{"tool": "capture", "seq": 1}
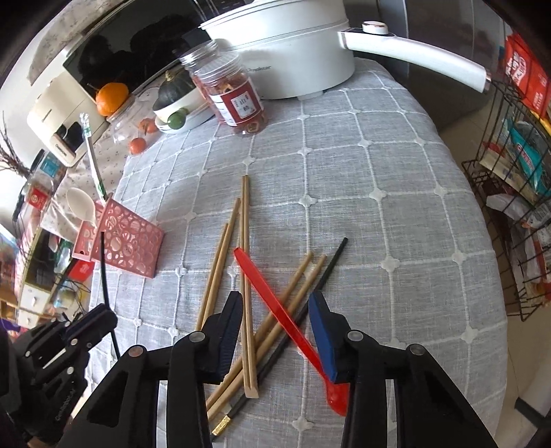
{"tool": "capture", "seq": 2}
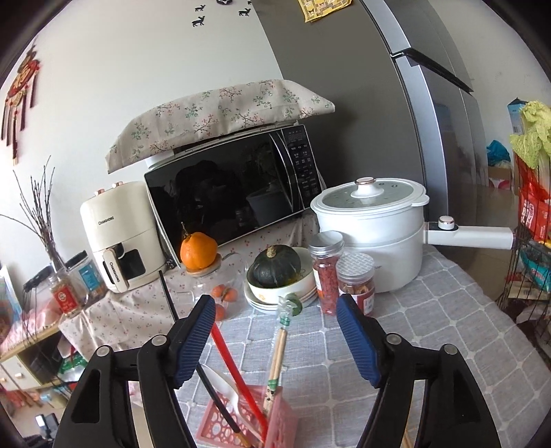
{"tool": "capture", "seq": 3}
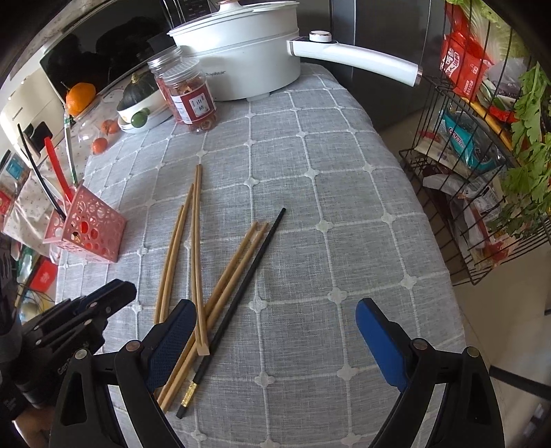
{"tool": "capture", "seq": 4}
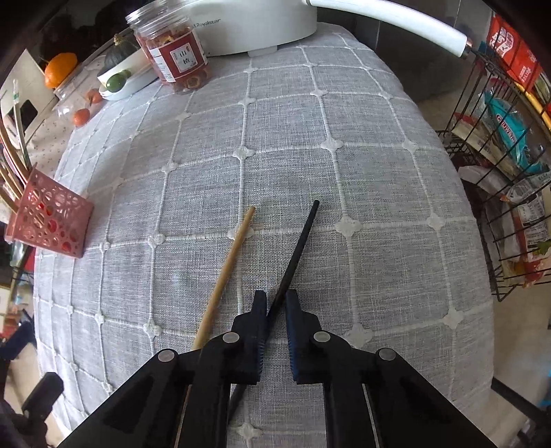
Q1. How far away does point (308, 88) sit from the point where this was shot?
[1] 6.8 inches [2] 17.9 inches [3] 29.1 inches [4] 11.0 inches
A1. 1

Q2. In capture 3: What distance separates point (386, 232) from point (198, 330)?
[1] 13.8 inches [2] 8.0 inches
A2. 2

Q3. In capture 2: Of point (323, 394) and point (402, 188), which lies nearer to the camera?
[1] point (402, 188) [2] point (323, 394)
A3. 2

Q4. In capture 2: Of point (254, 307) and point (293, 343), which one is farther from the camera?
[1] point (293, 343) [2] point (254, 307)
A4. 2

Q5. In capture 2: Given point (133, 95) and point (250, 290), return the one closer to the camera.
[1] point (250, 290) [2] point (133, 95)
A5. 1

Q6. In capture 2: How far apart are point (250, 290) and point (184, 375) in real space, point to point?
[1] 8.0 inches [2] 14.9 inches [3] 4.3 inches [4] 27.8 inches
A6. 2

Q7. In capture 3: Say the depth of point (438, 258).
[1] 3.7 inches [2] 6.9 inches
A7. 2

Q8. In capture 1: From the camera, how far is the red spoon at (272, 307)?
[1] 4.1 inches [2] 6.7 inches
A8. 2

